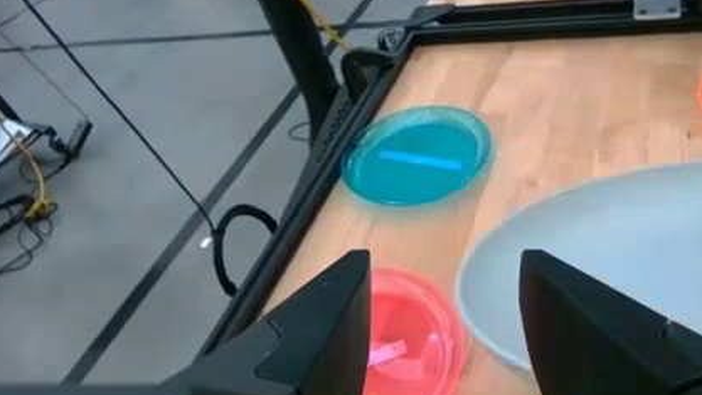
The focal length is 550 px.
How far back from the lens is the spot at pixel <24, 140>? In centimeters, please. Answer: ~277.9 centimeters.
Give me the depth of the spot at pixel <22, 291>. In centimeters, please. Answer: ~213.9 centimeters.
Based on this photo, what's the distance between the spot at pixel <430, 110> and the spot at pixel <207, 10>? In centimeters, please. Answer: ~362.7 centimeters.
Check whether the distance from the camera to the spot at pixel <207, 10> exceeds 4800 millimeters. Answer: No.
